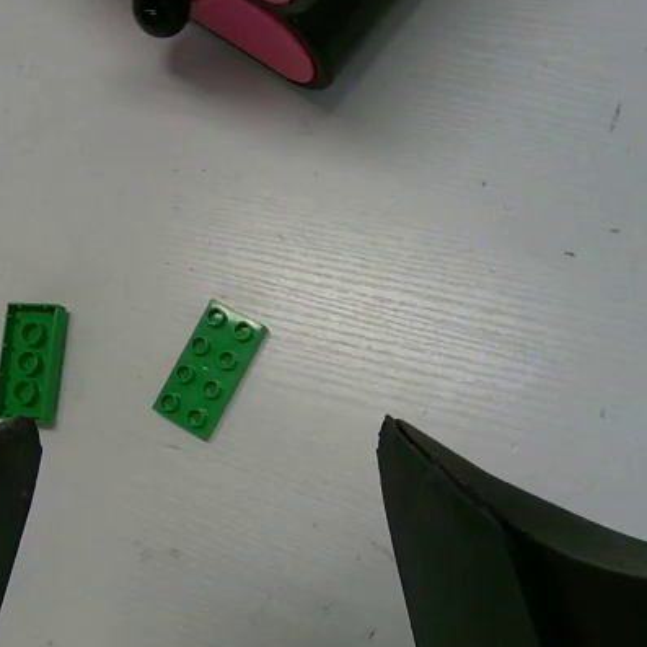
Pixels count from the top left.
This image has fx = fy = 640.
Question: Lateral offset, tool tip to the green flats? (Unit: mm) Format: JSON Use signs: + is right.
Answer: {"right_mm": -105}

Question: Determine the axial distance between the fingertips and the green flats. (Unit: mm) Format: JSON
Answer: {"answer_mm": 135}

